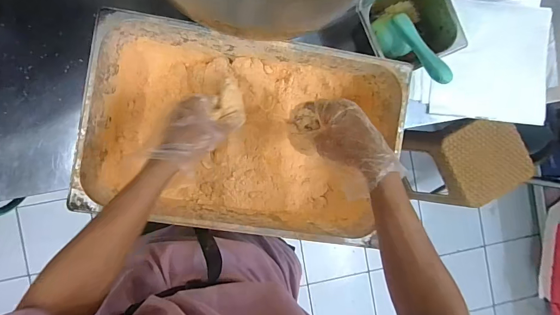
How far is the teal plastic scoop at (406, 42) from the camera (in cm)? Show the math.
Opposite edges: (386, 14), (441, 84)
Actual size ≈ 17.0 cm
Size in the image = √((441 - 386)² + (84 - 14)²) = 89 px
Focal length ≈ 330 px
Distance = focal length · actual size / size in the image = 330 · 17.0 / 89 = 63.0 cm
